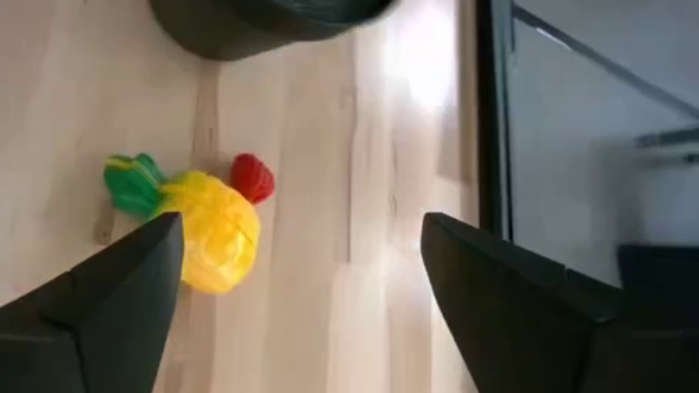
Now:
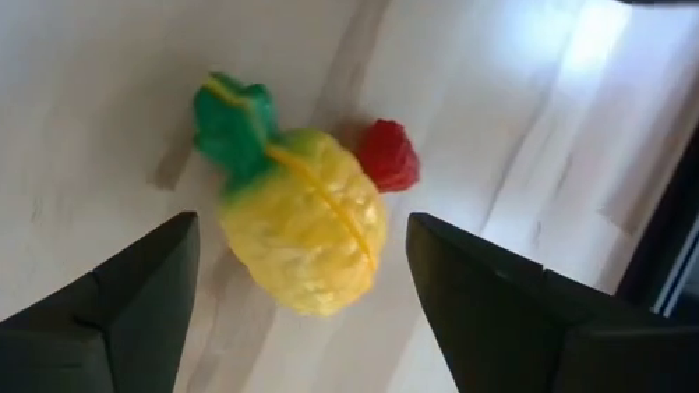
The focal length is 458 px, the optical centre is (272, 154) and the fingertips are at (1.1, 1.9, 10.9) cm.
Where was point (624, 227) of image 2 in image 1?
[461, 181]
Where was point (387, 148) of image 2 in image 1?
[247, 171]
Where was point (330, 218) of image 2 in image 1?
[207, 214]
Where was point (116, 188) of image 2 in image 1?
[68, 252]
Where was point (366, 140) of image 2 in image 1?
[233, 171]
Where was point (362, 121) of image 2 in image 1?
[227, 161]
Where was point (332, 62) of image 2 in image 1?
[193, 127]
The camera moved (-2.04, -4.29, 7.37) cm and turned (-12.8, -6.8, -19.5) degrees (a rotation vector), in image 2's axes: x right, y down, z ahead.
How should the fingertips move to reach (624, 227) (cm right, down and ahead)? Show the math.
Same point in image 1: (461, 181)
Lens distortion: small
With the camera's turn undone = (461, 181) rotated by (12.8, 6.8, 19.5) degrees = (523, 153)
Disparity in x = 523 − 624 = -101 px
Pixels from centre = 523 − 272 = 251 px
Depth = (focal length × move right − pixels from centre × move ahead) / disparity = (458 × (-2.04) − 251 × 7.37) / (-101) = (-934.32 − 1849.87) / (-101) = -2784.19 / (-101) = 27.6 cm
Right of the camera ≈ 21.6 cm
Down from the camera ≈ 4.5 cm
From the fingertips = (right, down, depth) − fingertips = (21.6, 4.5, 27.6) − (1.1, 1.9, 10.9) = (20.5, 2.6, 16.7) cm
Between the fingers? no
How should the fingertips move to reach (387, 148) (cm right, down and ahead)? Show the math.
Same point in image 1: (247, 171)
Lens distortion: small
With the camera's turn undone = (247, 171) rotated by (12.8, 6.8, 19.5) degrees = (314, 69)
Disparity in y = 69 − 148 = -79 px
Pixels from centre = 69 − 154 = -85 px
Depth = (focal length × move down − pixels from centre × move ahead) / disparity = (458 × (-4.29) − (-85) × 7.37) / (-79) = (-1964.82 − (-626.45)) / (-79) = -1338.37 / (-79) = 16.9 cm
Right of the camera = (x − centre x) × depth / focal length = (387 − 272) × 16.9 / 458 = 4.2 cm
Down from the camera = (y − centre y) × depth / focal length = (148 − 154) × 16.9 / 458 = -0.2 cm
From the fingertips = (right, down, depth) − fingertips = (4.2, -0.2, 16.9) − (1.1, 1.9, 10.9) = (3.1, -2.1, 6.0) cm
Between the fingers? no
